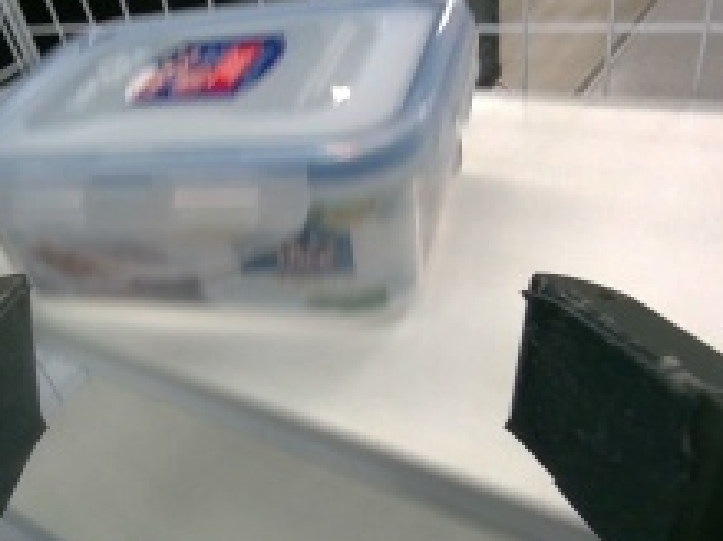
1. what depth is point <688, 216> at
19.8 centimeters
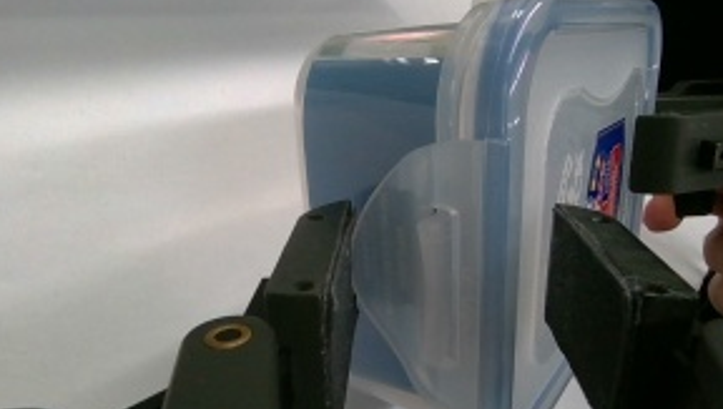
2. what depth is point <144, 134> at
18.3 centimeters
